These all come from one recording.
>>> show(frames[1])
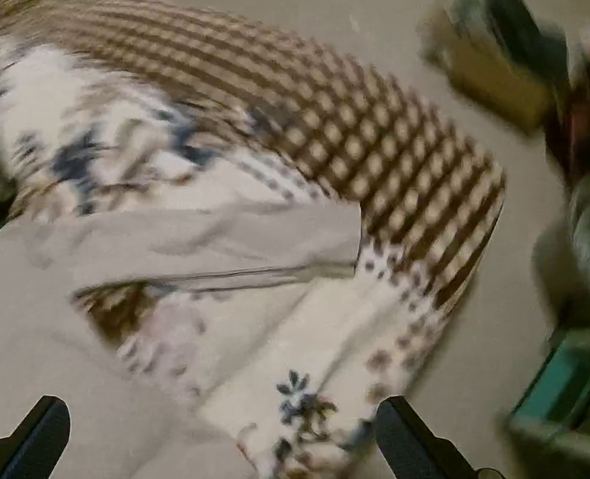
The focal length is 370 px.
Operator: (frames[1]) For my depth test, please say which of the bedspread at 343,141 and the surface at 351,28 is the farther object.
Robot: The surface at 351,28
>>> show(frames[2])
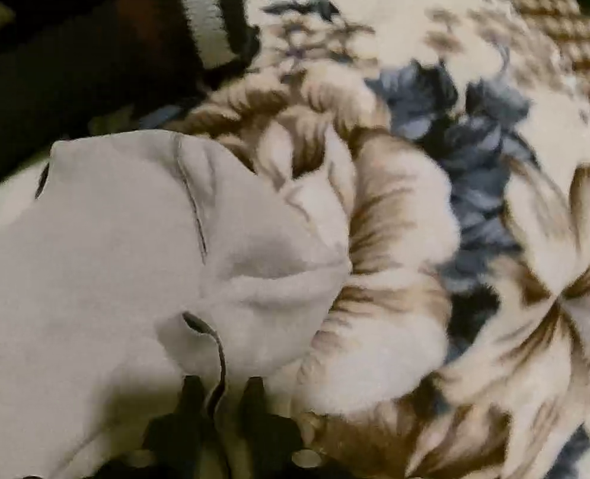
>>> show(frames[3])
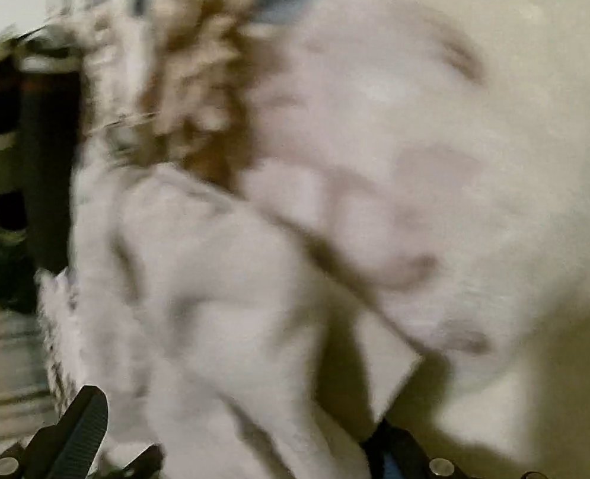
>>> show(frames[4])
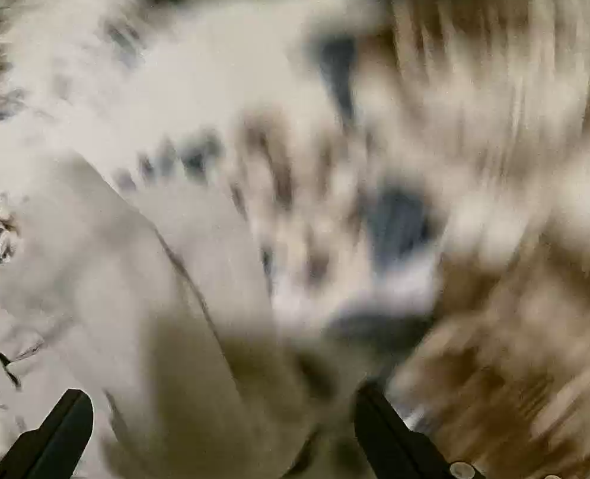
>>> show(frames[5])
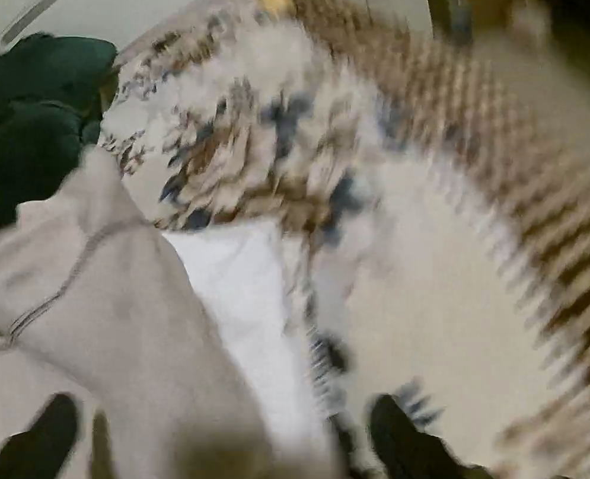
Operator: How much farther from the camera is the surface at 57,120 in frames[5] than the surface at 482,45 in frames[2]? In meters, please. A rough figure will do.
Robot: 0.35 meters
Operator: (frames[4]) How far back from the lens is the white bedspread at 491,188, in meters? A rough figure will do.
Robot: 0.17 meters
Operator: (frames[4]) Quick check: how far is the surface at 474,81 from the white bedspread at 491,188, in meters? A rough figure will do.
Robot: 0.07 meters
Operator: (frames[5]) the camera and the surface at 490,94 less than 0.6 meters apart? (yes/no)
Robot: Yes
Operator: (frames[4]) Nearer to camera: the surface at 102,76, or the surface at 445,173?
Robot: The surface at 445,173
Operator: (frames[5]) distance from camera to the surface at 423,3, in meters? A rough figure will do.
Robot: 0.98 meters
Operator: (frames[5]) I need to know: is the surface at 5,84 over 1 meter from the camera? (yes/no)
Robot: No
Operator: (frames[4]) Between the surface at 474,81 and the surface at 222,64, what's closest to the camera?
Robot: The surface at 474,81
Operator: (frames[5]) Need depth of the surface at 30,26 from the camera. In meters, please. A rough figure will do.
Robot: 0.75 meters
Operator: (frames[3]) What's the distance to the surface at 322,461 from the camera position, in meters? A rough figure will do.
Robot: 0.08 meters
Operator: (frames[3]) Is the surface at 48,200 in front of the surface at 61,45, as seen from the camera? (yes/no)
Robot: No
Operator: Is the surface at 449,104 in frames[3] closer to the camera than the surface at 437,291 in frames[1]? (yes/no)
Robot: Yes
